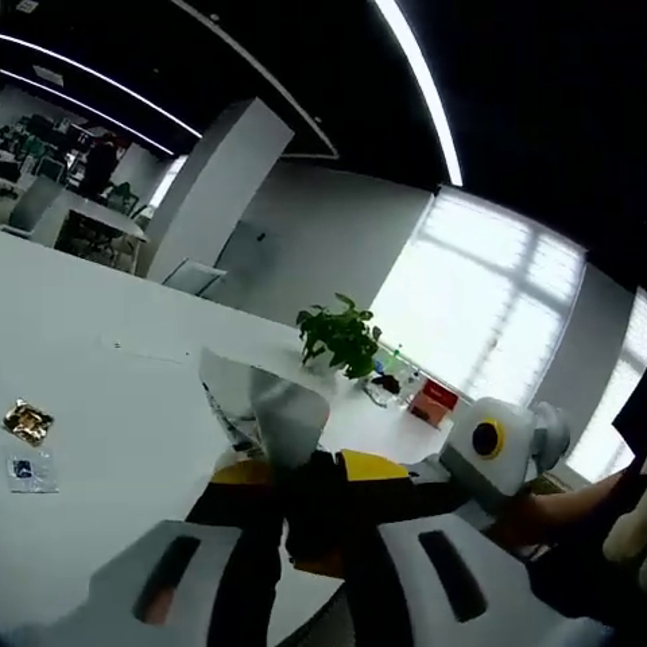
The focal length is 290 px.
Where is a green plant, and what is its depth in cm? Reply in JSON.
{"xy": [344, 333], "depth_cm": 110.8}
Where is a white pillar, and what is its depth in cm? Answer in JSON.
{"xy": [224, 171], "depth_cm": 260.3}
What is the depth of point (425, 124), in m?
2.111
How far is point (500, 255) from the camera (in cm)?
218.9
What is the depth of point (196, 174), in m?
2.477
